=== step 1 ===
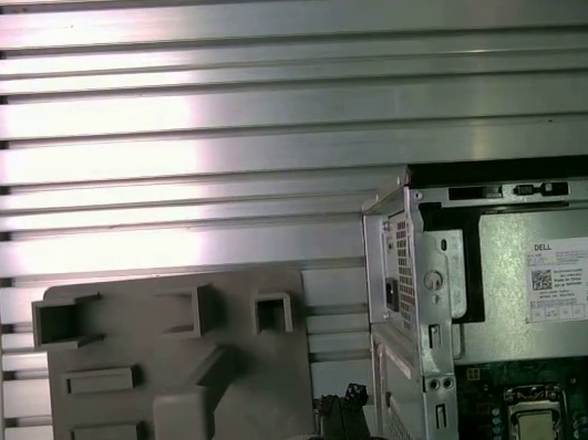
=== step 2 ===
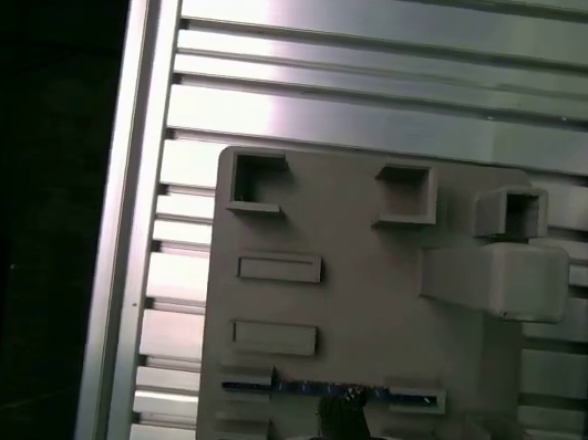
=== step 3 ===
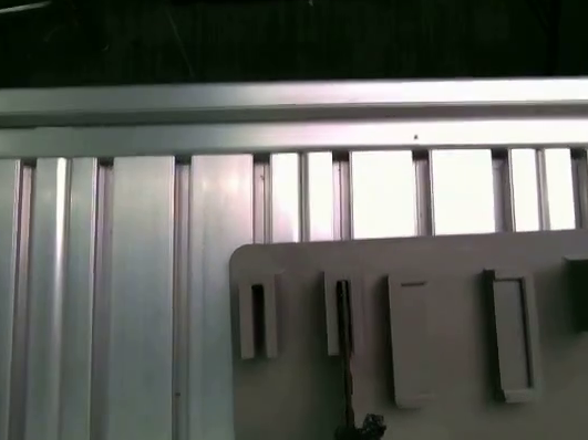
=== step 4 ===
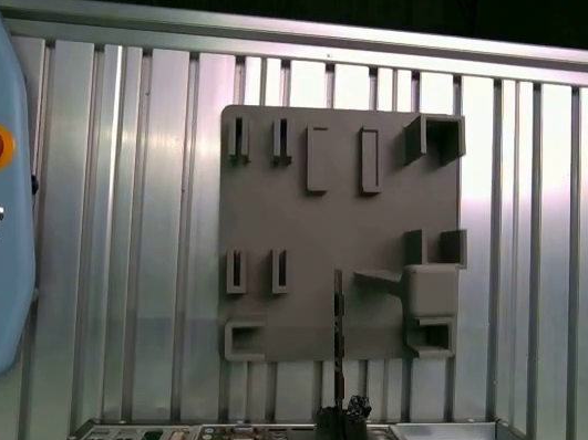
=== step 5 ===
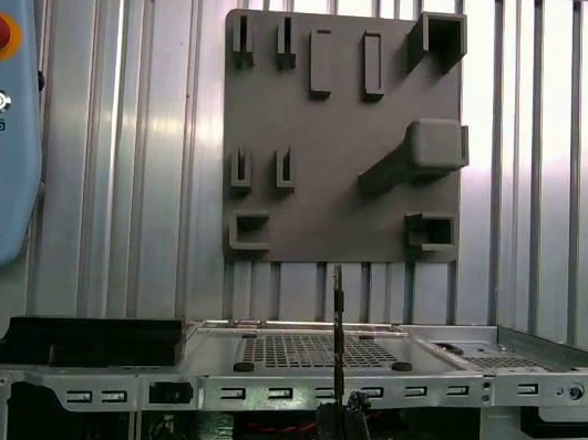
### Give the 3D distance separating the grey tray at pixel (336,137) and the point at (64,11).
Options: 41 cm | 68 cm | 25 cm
25 cm

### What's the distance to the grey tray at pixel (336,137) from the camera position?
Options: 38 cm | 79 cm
38 cm

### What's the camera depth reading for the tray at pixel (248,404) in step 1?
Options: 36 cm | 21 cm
36 cm

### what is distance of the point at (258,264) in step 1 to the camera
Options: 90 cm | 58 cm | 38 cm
38 cm

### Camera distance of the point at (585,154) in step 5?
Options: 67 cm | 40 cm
40 cm

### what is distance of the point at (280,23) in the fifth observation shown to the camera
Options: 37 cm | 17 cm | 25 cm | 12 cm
37 cm

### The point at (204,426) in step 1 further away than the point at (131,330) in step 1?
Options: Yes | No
No

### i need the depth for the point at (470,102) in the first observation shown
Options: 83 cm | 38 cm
38 cm

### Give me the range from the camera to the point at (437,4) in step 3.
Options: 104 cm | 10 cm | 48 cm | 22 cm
104 cm

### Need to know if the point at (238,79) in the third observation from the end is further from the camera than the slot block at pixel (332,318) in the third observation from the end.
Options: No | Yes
Yes

